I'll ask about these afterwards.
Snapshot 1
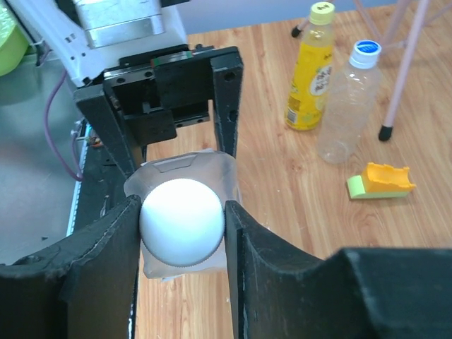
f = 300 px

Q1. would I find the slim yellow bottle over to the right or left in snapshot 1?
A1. right

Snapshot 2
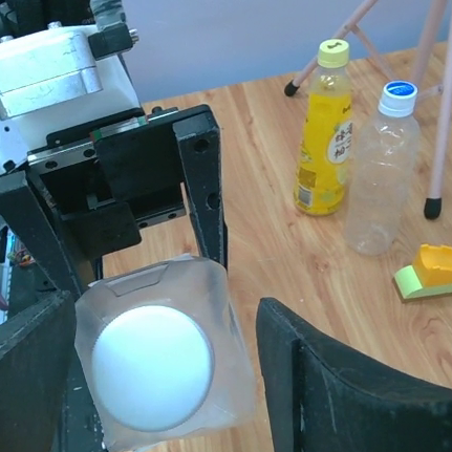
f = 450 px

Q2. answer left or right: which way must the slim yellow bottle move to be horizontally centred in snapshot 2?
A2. left

